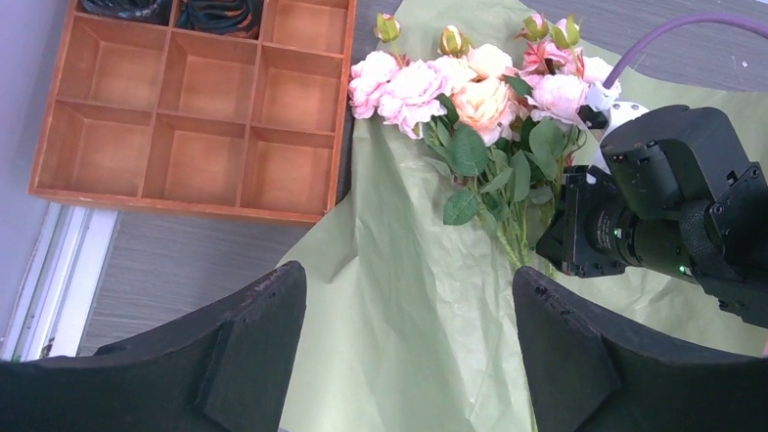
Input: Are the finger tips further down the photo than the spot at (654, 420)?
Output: No
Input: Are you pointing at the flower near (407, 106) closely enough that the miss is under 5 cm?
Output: No
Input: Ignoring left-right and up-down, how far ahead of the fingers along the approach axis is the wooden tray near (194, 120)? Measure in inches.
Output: 9.8 in
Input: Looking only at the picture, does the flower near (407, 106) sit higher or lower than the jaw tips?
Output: Higher
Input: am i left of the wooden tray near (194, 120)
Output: No
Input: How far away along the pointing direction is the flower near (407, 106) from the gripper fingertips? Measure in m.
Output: 0.258 m
